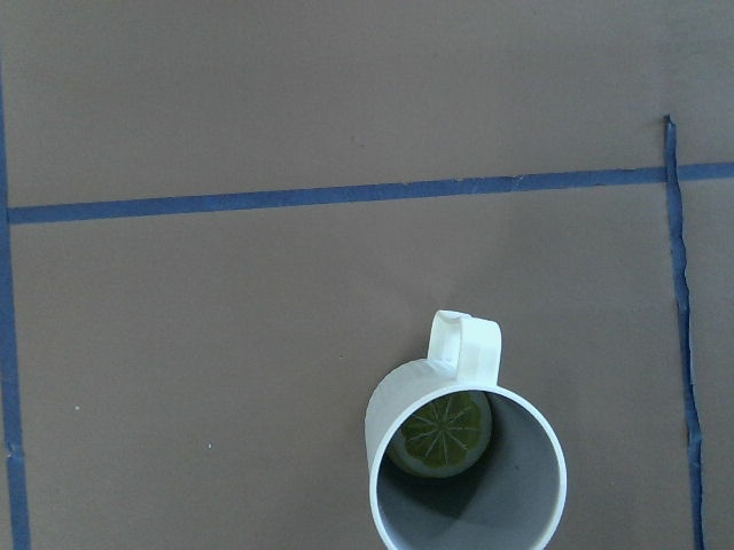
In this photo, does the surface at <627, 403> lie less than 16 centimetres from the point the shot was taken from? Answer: no
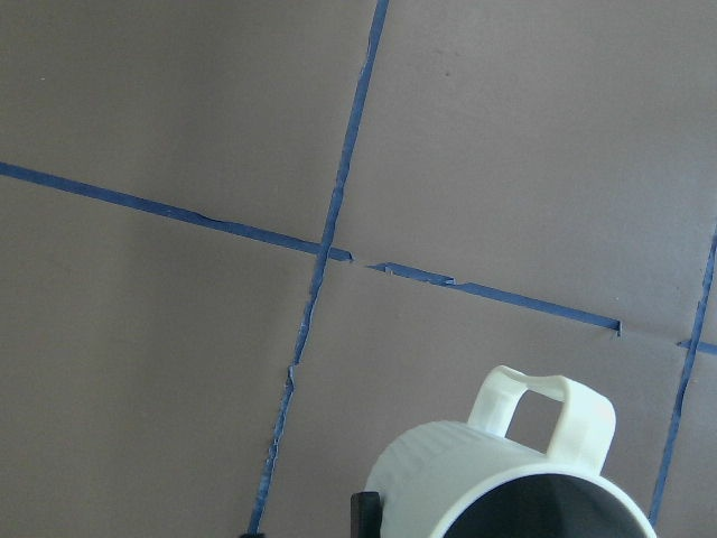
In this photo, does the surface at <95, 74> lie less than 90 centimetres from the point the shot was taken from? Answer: yes
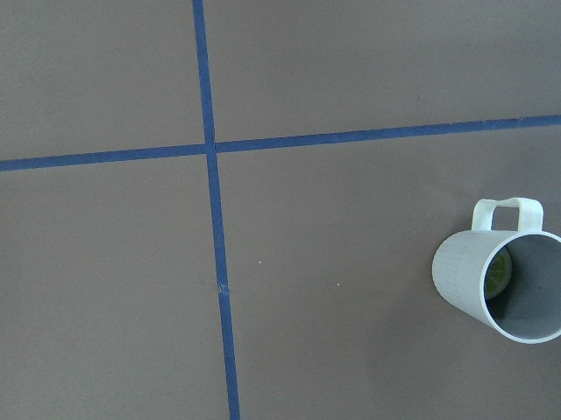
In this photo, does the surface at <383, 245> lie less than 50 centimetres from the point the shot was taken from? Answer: yes
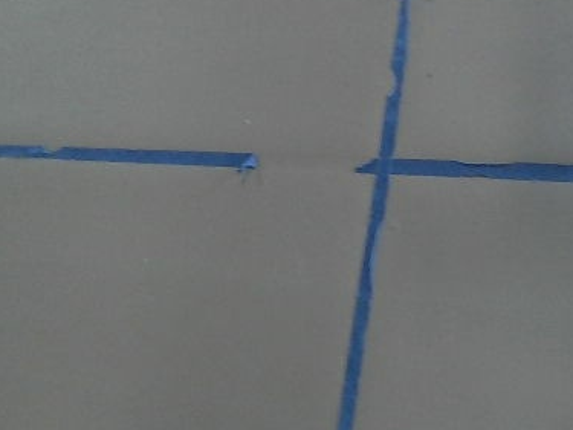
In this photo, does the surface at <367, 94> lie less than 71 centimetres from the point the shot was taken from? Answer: yes
